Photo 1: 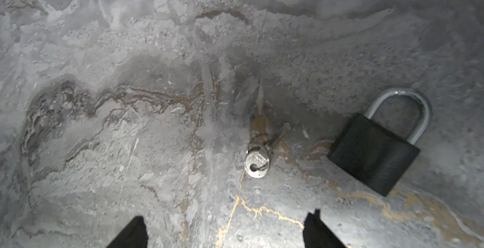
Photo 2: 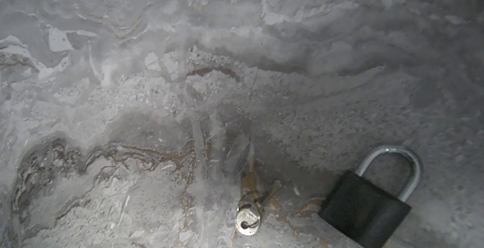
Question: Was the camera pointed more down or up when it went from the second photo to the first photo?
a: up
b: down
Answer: b

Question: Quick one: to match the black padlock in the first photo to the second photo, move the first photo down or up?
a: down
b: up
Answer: a

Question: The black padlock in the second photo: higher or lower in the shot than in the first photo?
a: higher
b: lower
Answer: b

